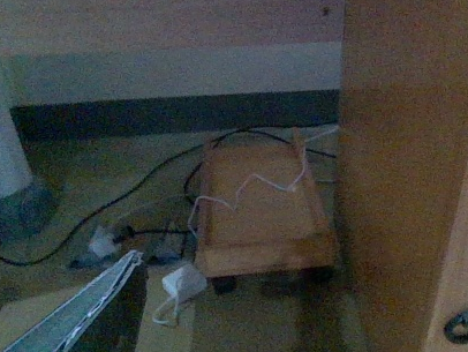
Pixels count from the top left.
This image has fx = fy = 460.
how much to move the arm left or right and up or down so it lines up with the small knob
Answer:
16.8 cm to the right, then 30.6 cm down
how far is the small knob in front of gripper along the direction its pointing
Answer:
About 24.9 cm
